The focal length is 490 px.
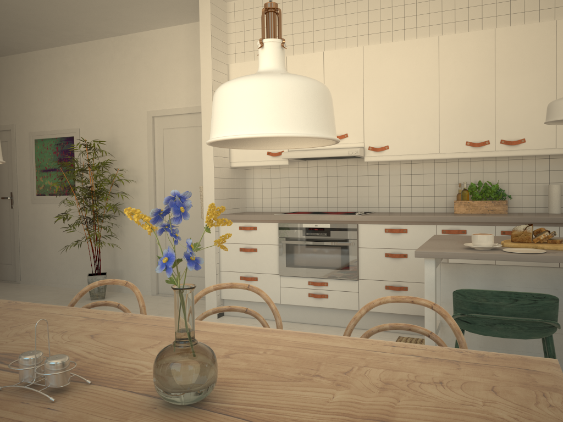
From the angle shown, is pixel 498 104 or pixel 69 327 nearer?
pixel 69 327

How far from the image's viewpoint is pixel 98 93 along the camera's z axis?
18.4 feet

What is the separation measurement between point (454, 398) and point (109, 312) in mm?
1099

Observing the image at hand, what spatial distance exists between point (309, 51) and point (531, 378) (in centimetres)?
368

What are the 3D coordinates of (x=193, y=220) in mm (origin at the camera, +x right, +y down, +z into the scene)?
(-936, 141, 5204)

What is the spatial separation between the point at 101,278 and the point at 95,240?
0.43 meters

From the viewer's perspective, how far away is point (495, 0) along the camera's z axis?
3.64m

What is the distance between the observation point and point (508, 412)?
83cm

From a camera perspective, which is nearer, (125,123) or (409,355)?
(409,355)

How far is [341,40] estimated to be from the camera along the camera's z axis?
13.5 ft

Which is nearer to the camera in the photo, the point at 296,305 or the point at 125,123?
the point at 296,305

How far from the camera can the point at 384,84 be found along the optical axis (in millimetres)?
3978

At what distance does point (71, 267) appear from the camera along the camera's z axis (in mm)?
5880

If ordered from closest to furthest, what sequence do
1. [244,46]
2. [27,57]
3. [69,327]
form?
1. [69,327]
2. [244,46]
3. [27,57]

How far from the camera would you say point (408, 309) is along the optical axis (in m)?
3.75

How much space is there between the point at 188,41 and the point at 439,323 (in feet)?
12.9

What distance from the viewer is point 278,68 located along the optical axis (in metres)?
0.82

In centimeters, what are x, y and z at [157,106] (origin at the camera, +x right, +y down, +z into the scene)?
(-134, -109, 529)

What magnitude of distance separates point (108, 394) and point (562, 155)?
3.88 meters

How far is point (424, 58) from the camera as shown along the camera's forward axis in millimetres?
3850

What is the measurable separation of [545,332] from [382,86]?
2608 mm

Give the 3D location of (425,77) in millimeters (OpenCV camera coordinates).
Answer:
(1140, -1029, 3850)

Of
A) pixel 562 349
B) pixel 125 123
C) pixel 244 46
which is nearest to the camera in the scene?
pixel 562 349
